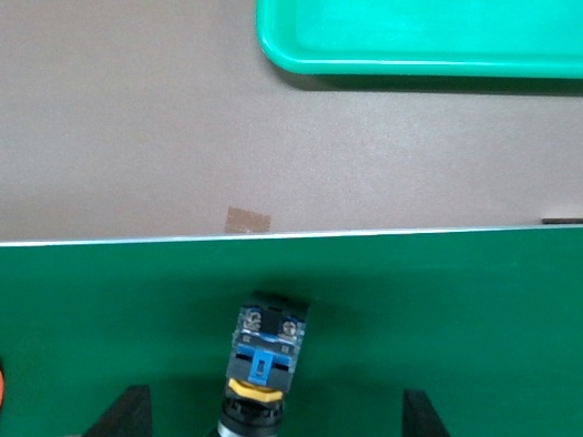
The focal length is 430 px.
If you stood opposite the camera facing the lens, which side is the green tray seen at (503, 26) on, right or left?
A. left
B. right
-> A. left
If the wrist turned the camera toward the green tray seen at (503, 26), would it be turning left or right?
A. left
B. right
-> B. right
